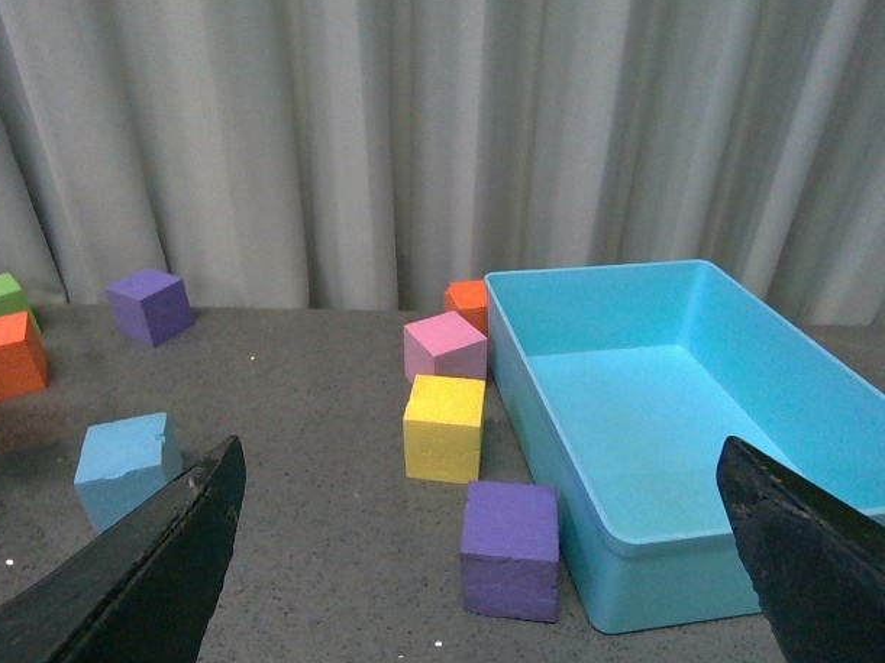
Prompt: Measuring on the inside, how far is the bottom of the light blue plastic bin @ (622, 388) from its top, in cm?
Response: 10cm

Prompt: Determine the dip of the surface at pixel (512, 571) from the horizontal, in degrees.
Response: 86°

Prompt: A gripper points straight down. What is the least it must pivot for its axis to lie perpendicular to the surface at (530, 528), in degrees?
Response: 2°

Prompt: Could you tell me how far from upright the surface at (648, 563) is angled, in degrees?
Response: 5°

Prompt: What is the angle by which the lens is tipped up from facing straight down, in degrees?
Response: 58°

